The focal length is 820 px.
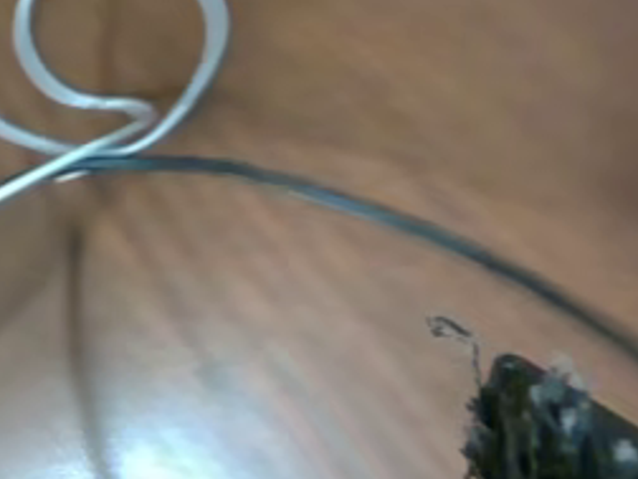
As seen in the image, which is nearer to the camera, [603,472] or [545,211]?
[603,472]

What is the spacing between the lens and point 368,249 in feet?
0.95

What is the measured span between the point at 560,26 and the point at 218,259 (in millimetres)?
138

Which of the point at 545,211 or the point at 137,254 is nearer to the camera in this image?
the point at 545,211

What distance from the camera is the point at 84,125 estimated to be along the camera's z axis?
1.034 feet

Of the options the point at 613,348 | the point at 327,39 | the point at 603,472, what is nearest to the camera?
the point at 603,472

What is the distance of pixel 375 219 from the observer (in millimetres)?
292

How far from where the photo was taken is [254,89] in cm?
30.5

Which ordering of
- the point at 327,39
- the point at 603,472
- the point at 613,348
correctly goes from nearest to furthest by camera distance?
the point at 603,472
the point at 613,348
the point at 327,39

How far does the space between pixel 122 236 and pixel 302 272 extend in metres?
0.07

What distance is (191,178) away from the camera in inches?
12.00

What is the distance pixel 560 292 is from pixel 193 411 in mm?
125

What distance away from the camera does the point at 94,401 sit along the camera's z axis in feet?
0.98

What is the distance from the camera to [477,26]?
0.29m

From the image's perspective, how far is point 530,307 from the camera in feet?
0.92

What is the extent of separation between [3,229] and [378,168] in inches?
5.84

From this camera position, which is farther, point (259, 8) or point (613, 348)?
point (259, 8)

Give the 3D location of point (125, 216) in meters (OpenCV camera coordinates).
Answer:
(-0.073, -0.008, 0.307)

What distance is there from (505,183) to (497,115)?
0.076 ft

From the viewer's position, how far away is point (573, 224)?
0.924 feet

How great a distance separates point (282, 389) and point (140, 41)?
0.467ft

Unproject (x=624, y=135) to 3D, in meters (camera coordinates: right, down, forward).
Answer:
(0.092, -0.034, 0.282)

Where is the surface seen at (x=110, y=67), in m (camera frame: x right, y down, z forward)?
(-0.083, -0.069, 0.317)
